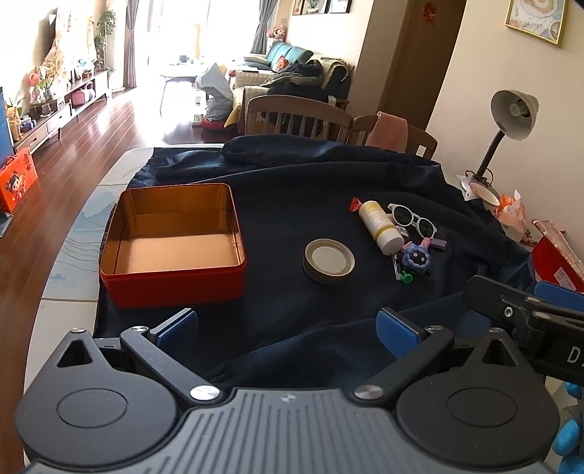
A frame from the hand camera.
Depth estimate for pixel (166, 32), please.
10.5 feet
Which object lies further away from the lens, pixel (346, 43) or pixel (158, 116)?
pixel (158, 116)
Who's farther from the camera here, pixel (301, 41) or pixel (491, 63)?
pixel (301, 41)
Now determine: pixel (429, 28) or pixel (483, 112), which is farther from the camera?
pixel (429, 28)
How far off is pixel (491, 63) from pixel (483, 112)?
0.8 feet
